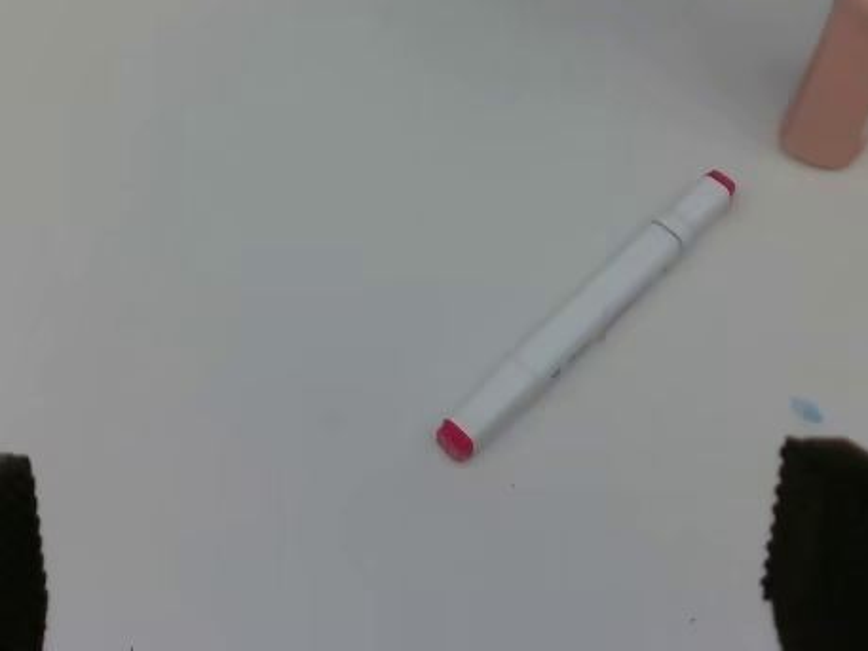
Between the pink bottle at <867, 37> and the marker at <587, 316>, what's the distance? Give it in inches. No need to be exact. 5 inches
